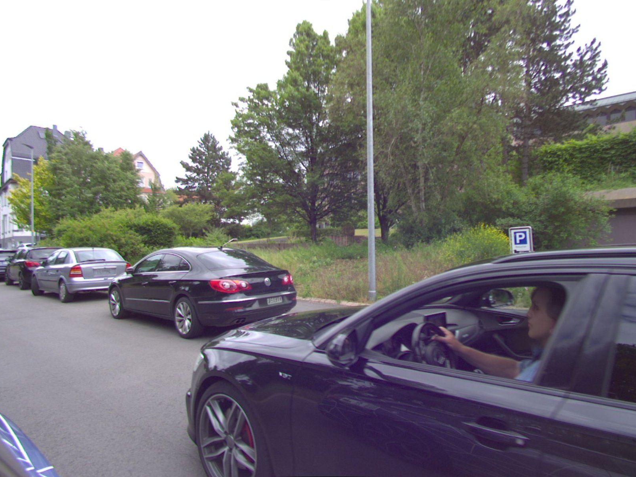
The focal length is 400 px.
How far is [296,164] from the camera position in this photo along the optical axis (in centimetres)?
1797

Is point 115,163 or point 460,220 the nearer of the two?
point 460,220

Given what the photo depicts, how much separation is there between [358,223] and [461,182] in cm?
1188

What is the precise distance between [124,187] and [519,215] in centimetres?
3366

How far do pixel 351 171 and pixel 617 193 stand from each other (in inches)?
415

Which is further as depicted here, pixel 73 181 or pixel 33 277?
pixel 73 181

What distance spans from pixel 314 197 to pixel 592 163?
37.8 feet

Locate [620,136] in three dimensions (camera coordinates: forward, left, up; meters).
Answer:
(14.11, -10.99, 3.61)

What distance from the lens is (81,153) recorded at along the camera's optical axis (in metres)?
35.4

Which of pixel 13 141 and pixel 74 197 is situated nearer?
pixel 74 197

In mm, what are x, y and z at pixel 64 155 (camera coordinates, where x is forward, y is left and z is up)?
(35043, 22001, 7004)

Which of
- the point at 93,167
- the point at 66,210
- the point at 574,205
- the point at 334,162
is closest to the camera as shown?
the point at 574,205

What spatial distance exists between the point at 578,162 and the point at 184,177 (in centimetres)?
3818

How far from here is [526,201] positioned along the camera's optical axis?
12.4 meters

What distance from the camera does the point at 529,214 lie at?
13172 millimetres

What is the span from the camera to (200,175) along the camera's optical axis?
45068 millimetres

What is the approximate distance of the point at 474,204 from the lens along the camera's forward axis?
13.9 meters

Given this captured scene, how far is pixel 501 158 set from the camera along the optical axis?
1327cm

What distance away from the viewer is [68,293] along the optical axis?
10400mm

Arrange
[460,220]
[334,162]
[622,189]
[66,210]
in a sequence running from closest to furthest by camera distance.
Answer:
[460,220], [622,189], [334,162], [66,210]

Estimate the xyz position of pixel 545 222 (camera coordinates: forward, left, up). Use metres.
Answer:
(12.16, -7.10, 0.48)

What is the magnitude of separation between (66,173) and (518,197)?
114 feet

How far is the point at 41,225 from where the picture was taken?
3401 cm
